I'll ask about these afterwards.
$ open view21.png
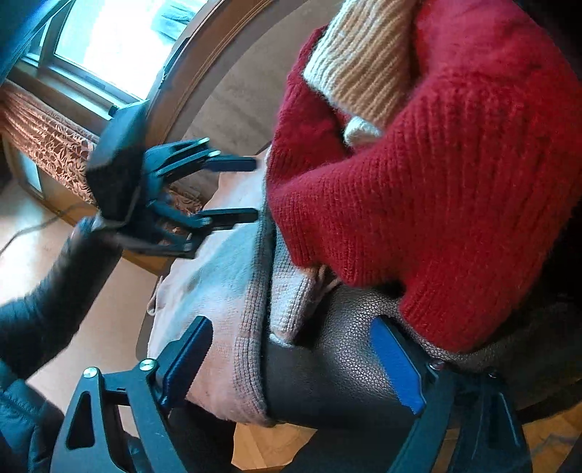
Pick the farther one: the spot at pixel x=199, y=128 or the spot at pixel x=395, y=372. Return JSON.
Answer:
{"answer": "spot at pixel x=199, y=128"}
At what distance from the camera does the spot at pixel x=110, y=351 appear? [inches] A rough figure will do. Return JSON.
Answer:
{"answer_in": 51}
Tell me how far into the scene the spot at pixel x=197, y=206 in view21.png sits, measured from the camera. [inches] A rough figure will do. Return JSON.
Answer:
{"answer_in": 36}
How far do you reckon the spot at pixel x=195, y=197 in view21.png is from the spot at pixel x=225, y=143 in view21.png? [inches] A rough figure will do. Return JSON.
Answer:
{"answer_in": 12}
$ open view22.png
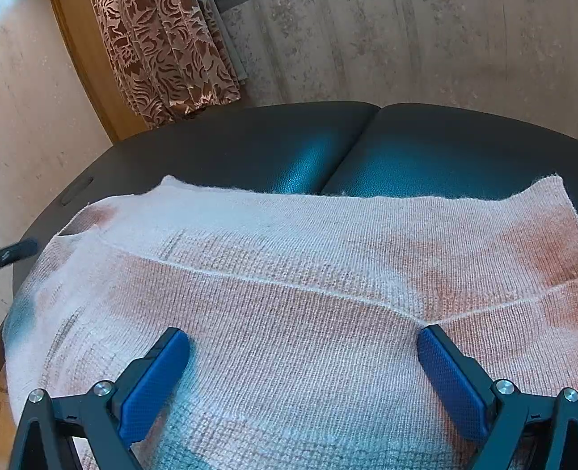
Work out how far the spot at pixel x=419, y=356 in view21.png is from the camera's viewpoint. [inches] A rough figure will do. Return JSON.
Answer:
{"answer_in": 3}
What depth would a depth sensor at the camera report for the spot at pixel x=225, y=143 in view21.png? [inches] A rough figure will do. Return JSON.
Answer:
{"answer_in": 30}
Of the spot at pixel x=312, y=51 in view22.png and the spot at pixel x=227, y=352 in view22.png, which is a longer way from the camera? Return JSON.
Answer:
{"answer": "spot at pixel x=312, y=51 in view22.png"}
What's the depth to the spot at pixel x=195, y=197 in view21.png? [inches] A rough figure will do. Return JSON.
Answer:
{"answer_in": 37}
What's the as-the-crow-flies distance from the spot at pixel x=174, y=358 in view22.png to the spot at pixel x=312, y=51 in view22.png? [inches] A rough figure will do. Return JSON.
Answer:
{"answer_in": 26}
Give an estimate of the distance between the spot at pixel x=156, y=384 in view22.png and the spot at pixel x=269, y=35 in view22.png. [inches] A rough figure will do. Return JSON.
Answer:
{"answer_in": 29}
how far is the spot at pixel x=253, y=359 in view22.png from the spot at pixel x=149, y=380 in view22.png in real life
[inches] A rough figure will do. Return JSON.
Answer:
{"answer_in": 2}
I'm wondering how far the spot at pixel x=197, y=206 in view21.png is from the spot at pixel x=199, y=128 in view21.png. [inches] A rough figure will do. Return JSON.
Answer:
{"answer_in": 14}
